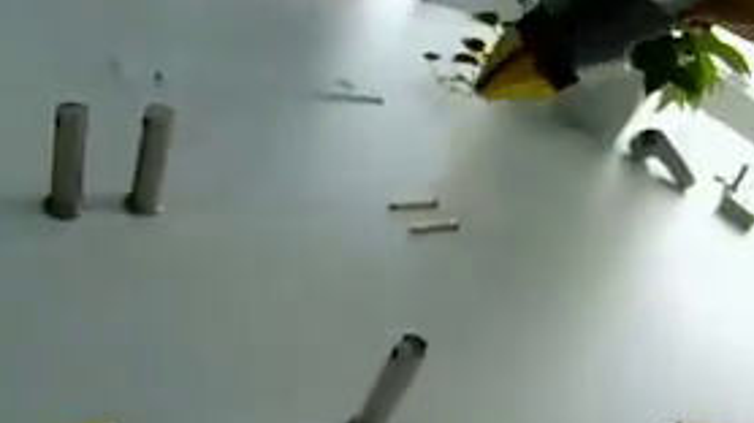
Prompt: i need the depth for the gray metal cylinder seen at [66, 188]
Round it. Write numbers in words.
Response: eleven inches

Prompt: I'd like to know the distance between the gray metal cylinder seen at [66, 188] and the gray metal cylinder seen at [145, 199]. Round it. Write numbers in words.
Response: two inches

